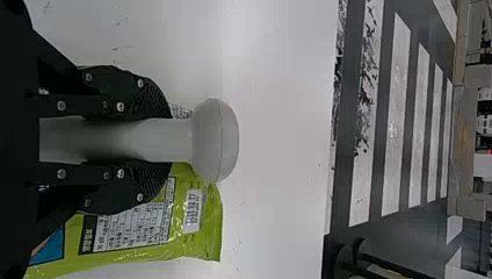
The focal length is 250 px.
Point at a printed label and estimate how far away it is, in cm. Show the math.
Pixel: (193, 210)
Edge pixels: (191, 231), (195, 189)
Apparent span = √((195 − 191)² + (231 − 189)²) = 42 px
Actual span ≈ 3.9 cm
Distance from the camera = focal length × actual span / apparent span = 250 × 3.9 / 42 = 23.2 cm
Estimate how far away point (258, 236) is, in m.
0.368
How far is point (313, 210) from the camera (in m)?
0.460
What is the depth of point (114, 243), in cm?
19.1
